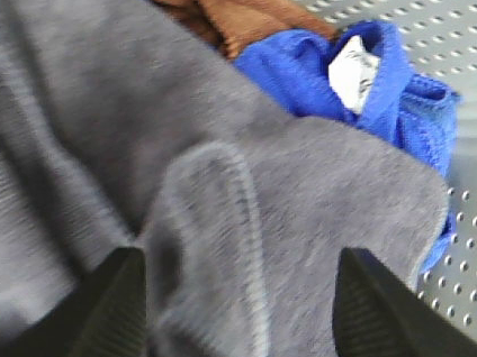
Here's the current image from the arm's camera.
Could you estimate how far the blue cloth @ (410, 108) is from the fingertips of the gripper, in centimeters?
17.5 centimeters
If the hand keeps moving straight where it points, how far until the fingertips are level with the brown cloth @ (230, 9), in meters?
0.150 meters
